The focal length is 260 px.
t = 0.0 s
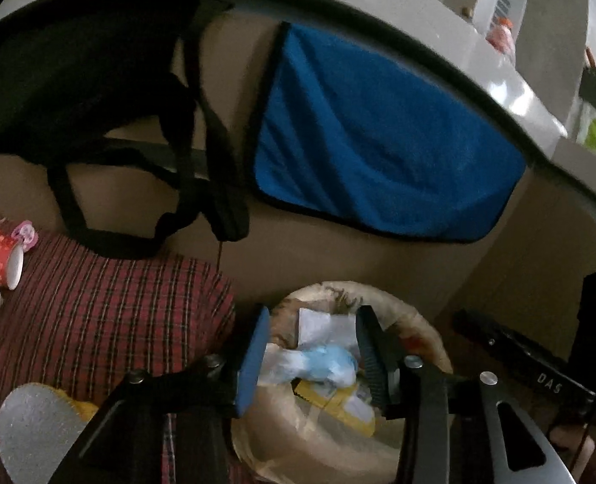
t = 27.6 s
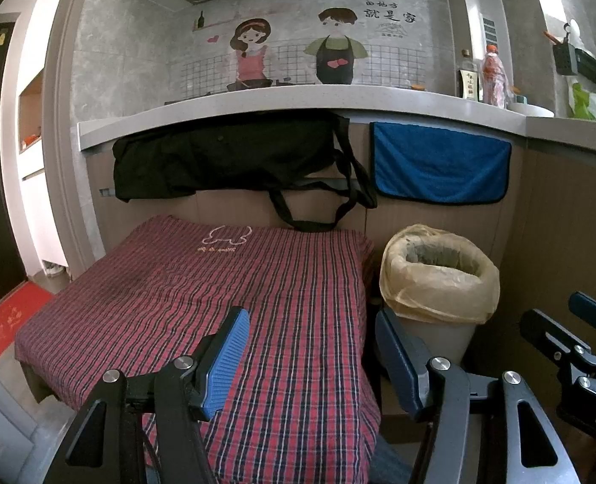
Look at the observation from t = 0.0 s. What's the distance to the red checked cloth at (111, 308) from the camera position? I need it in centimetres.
19.3 cm

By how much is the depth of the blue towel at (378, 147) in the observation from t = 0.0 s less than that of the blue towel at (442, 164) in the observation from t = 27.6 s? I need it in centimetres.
27.6 cm

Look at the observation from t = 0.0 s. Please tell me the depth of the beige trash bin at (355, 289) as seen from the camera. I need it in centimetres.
31.4 cm

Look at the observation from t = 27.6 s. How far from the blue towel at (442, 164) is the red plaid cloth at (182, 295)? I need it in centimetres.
57.9 cm

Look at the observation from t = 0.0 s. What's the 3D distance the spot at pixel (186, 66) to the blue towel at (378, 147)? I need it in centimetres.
18.0 cm

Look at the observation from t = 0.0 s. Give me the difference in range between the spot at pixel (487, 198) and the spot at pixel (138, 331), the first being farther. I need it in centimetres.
8.7 cm

